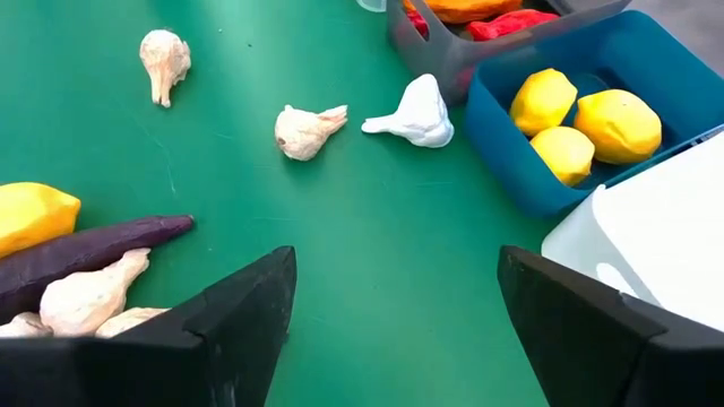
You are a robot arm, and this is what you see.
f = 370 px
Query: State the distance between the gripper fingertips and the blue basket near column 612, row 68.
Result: 37.9 cm, roughly.
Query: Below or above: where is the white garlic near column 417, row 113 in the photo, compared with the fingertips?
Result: The white garlic near column 417, row 113 appears above the fingertips in the photo.
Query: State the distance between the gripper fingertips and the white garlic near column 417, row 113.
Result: 21.2 cm, roughly.
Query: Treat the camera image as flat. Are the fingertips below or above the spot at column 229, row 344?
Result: The fingertips appear above the spot at column 229, row 344 in the camera image.
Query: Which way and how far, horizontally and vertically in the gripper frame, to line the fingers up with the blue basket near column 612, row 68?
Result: Move 23.8 cm right and 5.3 cm up.
